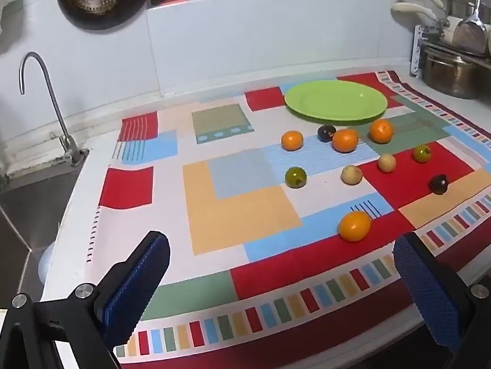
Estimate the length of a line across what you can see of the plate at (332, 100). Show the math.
True size ≈ 22.1 cm
Edge pixels: (285, 96), (387, 105)
Size in the image = sqrt((387 - 285)^2 + (105 - 96)^2) = 102 px
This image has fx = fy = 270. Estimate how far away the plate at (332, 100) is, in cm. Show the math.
Distance = focal length * true size / size in the image = 270 * 22.1 / 102 = 58.5 cm
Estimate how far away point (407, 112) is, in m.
0.542
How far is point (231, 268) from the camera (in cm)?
25.7
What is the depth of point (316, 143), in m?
0.450
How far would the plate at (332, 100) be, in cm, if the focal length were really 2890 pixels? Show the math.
Distance = focal length * true size / size in the image = 2890 * 22.1 / 102 = 626.2 cm
